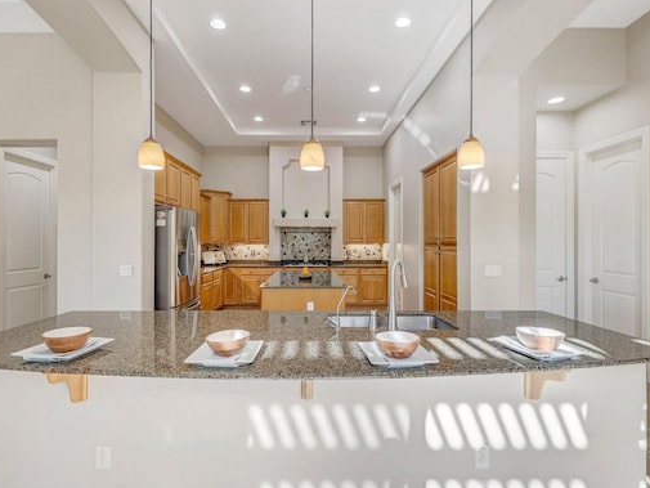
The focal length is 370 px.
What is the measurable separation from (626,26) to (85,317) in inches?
206

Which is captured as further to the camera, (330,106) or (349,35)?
(330,106)

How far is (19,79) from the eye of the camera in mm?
3377

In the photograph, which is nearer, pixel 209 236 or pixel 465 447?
pixel 465 447

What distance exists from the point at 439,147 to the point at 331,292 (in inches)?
75.5

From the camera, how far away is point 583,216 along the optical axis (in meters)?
4.29

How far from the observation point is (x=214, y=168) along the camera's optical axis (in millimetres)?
7355

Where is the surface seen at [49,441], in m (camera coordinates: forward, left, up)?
(1.64, 1.24, -0.89)

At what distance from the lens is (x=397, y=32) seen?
3472 millimetres

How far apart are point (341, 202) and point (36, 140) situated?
4875 mm

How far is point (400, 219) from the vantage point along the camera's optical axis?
6.08m

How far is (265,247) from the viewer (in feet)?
24.8

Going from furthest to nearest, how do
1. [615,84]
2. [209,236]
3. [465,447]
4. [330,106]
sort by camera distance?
[209,236]
[330,106]
[615,84]
[465,447]

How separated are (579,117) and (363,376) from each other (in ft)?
14.7

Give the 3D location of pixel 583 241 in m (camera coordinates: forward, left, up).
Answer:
(4.30, -2.90, 0.03)

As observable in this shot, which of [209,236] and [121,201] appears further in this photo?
[209,236]

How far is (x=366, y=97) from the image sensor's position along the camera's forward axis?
498 cm

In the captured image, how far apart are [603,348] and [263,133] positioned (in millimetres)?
5931

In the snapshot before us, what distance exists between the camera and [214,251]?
693 cm

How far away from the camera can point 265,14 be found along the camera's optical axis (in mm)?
3159

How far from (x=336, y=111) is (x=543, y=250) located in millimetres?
3336

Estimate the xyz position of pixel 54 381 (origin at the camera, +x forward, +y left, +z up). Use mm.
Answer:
(1491, 1110, -564)

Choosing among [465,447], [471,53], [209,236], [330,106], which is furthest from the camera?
[209,236]
